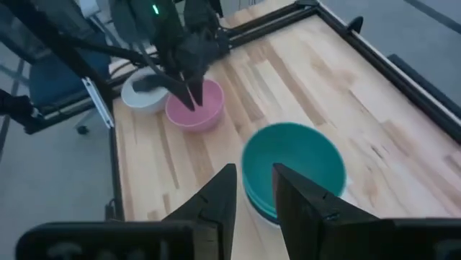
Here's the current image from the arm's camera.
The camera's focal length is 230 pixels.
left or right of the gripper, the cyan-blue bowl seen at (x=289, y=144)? right
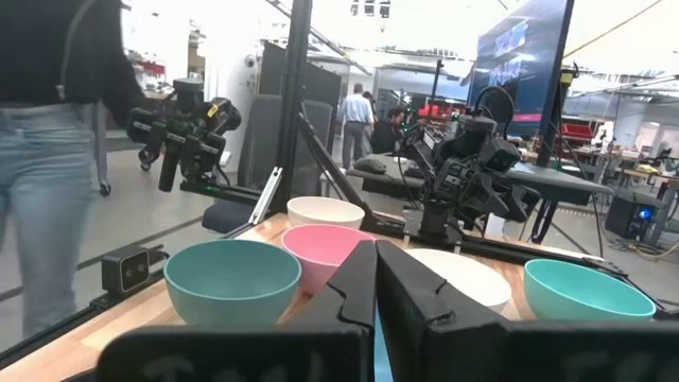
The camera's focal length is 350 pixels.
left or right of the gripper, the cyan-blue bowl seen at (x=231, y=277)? left
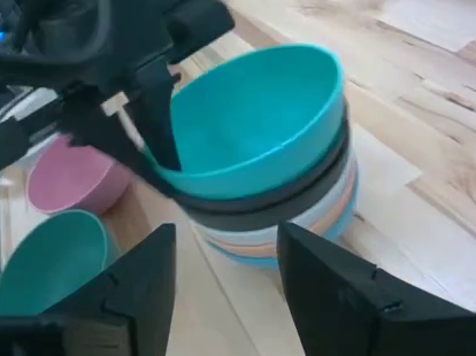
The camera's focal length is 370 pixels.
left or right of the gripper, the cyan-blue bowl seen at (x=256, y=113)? right
